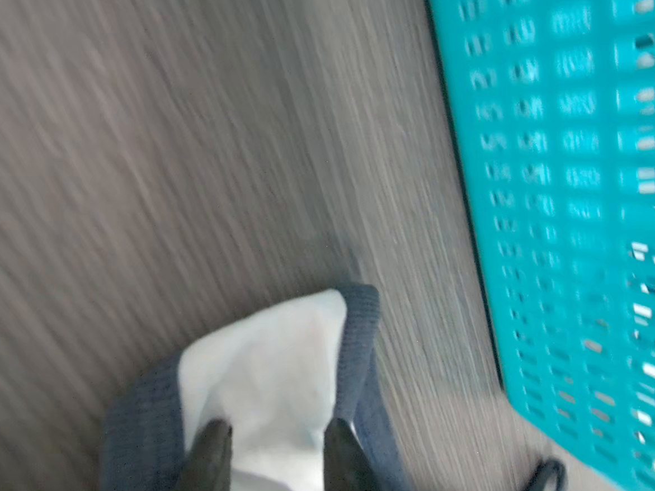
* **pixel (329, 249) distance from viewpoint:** 0.122 m
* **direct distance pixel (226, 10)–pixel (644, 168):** 0.125 m
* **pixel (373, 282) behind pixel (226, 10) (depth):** 0.051 m
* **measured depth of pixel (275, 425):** 0.103 m
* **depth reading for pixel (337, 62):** 0.117 m
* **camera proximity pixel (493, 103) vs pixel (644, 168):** pixel (644, 168)
